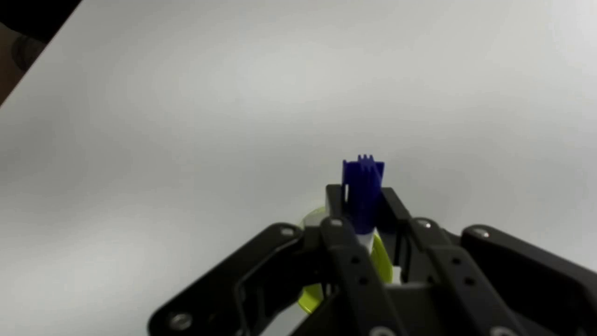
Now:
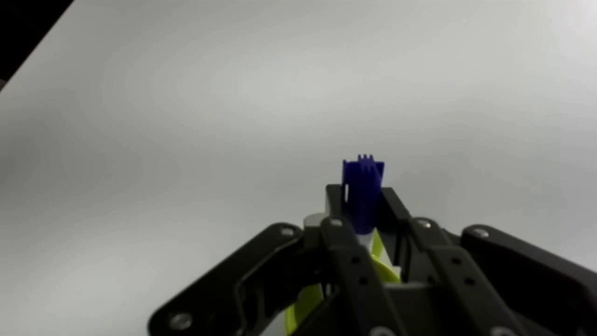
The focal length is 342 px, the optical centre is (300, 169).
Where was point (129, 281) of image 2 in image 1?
[154, 231]
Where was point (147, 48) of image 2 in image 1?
[171, 23]
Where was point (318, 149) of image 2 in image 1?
[323, 126]
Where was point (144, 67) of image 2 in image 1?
[168, 41]
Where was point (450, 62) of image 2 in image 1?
[450, 52]
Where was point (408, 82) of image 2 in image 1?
[409, 69]
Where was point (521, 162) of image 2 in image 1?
[504, 148]
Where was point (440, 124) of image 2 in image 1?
[435, 110]
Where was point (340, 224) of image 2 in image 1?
on the gripper
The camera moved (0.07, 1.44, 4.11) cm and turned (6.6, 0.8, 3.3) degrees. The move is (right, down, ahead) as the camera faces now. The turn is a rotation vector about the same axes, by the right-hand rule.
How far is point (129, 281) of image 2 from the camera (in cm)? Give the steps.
In image 1: (154, 231)
Lens distortion: small
Corrected for the turn = (154, 231) rotated by (-6.6, -0.8, -3.3) degrees = (149, 282)
Shift in x = 149 - 129 = 20 px
Pixels from centre = 149 - 300 = -151 px
Depth = (focal length * move right - pixels from centre * move ahead) / shift = (342 * 0.07 - (-151) * 4.11) / 20 = (23.94 - (-620.61)) / 20 = 644.55 / 20 = 32.2 cm
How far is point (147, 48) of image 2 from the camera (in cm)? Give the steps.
In image 1: (171, 23)
Lens distortion: small
Corrected for the turn = (171, 23) rotated by (-6.6, -0.8, -3.3) degrees = (164, 74)
Shift in y = 74 - 48 = 26 px
Pixels from centre = 74 - 169 = -95 px
Depth = (focal length * move down - pixels from centre * move ahead) / shift = (342 * 1.44 - (-95) * 4.11) / 26 = (492.48 - (-390.45)) / 26 = 882.93 / 26 = 34.0 cm
